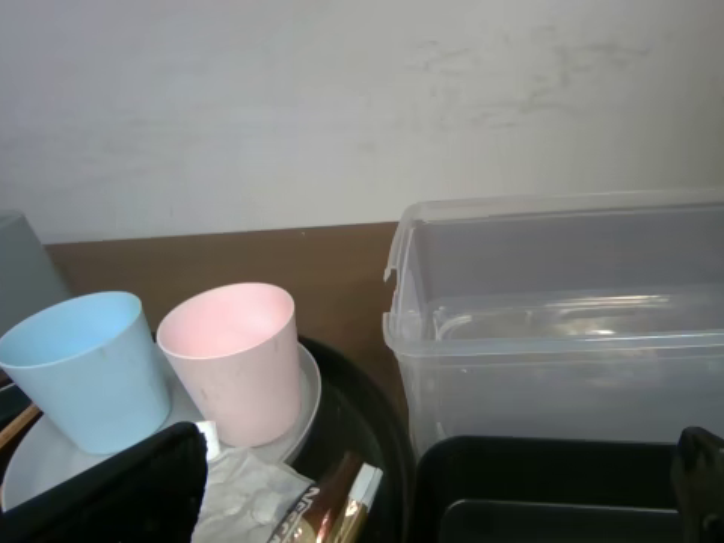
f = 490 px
Is it false that the plate near (50,460) sits left of the photo's centre?
[A] yes [B] no
[B] no
If this photo were rotated 180 degrees, which side would the blue cup near (80,356) be on, left or right?
[A] left [B] right
[B] right
